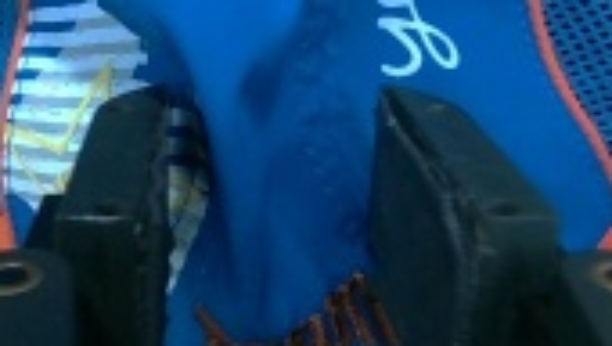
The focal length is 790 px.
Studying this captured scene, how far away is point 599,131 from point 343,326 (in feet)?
0.191

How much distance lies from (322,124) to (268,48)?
1.3cm

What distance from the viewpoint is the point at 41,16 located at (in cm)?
11.2

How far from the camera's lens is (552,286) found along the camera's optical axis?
2.84 inches

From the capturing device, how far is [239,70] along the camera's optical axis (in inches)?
3.30

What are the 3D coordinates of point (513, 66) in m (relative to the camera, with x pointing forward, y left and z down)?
(0.126, -0.032, -0.017)

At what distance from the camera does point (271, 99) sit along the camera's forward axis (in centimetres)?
8.9

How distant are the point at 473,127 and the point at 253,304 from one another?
32 millimetres

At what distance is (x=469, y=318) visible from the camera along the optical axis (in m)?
0.075

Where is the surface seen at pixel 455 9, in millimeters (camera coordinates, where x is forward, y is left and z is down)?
(122, -22, -25)

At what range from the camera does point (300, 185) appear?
0.095m

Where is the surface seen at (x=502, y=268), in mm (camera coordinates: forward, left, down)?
(73, -17, 8)

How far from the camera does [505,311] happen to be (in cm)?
7.4

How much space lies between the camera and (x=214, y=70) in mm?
83

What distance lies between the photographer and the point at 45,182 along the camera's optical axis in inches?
4.15
